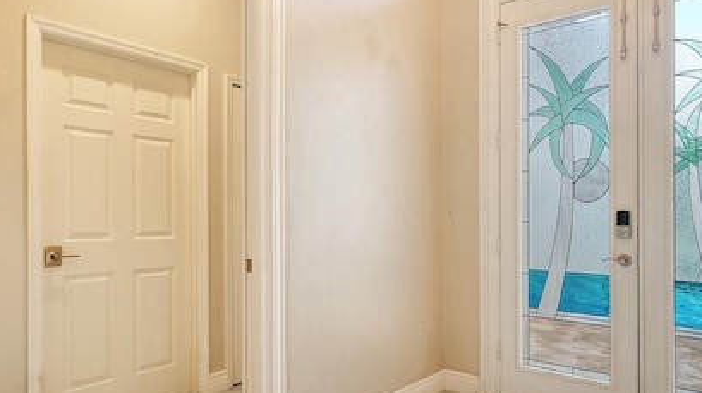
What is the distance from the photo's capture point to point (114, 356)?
302cm

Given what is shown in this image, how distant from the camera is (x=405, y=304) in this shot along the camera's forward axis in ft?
9.71

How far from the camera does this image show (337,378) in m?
2.53

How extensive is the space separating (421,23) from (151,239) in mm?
2080

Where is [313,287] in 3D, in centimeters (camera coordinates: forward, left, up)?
(243, 17, -43)

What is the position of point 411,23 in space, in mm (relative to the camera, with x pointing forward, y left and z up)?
(3032, -366, 1032)

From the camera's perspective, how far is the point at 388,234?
2.86 meters

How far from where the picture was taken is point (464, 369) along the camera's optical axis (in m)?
3.12

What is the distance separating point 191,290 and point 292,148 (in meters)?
1.48

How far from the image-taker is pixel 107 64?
3.02m

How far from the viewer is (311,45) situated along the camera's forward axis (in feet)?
7.99

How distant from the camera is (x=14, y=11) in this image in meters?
2.60

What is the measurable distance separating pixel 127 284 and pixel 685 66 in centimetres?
318

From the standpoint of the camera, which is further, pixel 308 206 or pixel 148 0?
pixel 148 0

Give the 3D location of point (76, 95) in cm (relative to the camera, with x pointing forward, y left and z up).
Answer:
(290, 145, 54)

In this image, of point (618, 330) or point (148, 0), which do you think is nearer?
point (618, 330)

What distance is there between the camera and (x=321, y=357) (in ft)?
8.06

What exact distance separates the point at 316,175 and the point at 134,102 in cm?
136

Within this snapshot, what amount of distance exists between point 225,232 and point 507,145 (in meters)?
1.89

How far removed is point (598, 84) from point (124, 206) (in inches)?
107

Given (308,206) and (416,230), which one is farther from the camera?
(416,230)
